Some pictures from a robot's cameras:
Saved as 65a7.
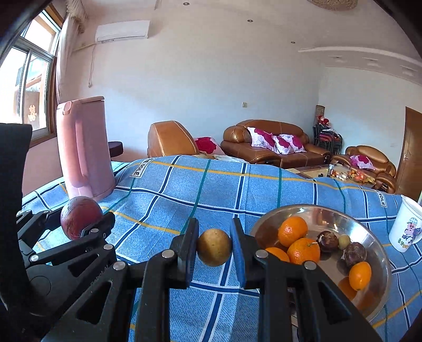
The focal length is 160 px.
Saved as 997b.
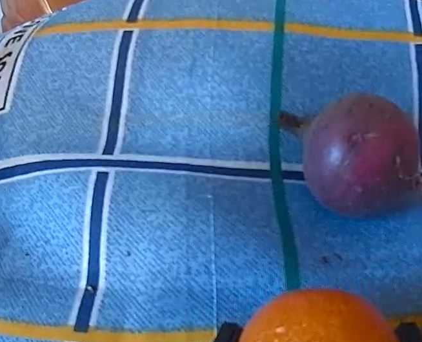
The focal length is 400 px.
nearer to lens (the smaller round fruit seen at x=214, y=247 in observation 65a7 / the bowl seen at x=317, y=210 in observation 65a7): the smaller round fruit
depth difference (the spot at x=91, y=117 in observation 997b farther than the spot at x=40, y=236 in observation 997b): 0.03 meters
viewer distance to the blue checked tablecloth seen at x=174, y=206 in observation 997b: 0.16 meters
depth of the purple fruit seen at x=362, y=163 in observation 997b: 0.14 meters
